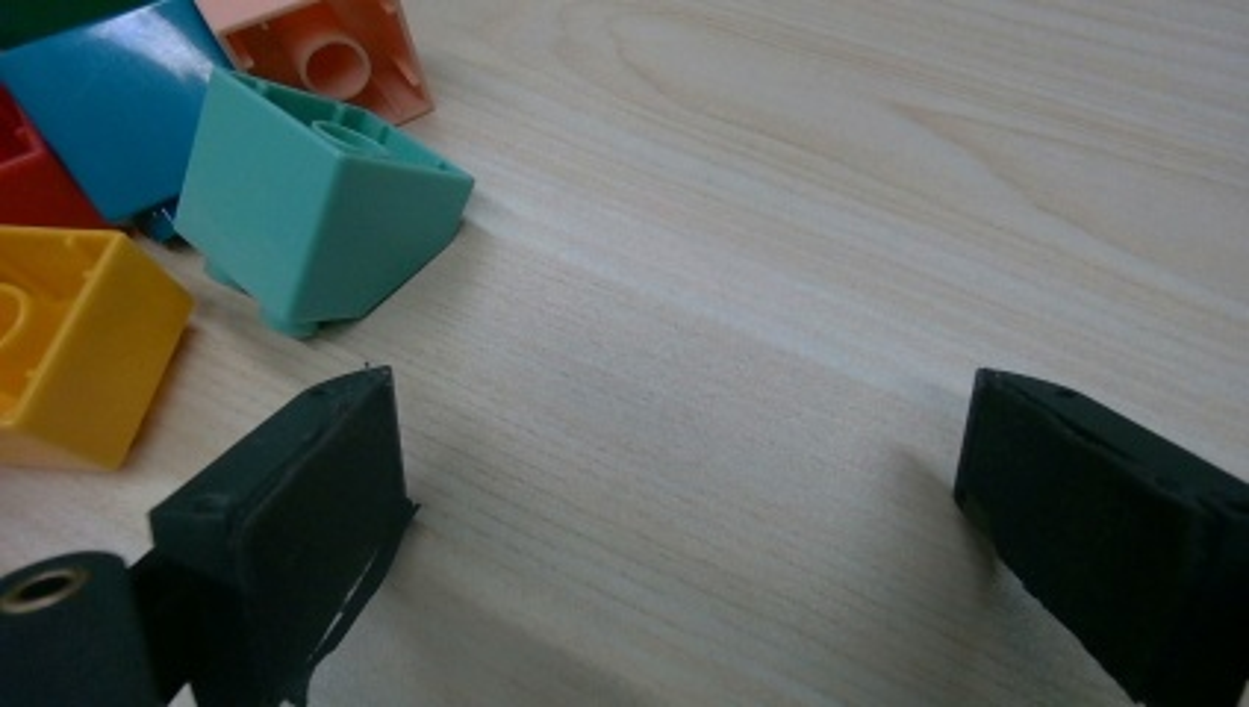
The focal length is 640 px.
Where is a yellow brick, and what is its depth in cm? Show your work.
Pixel: (72, 346)
Edge pixels: (95, 231), (95, 469)
Span in pixels = 469 - 231 = 238 px
True span ≈ 3.6 cm
Distance = focal length × true span / span in pixels = 640 × 3.6 / 238 = 9.7 cm
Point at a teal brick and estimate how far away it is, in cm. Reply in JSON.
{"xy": [316, 198], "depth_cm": 9.5}
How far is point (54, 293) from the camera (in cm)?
10.0
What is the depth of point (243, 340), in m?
0.114
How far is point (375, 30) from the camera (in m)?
0.123
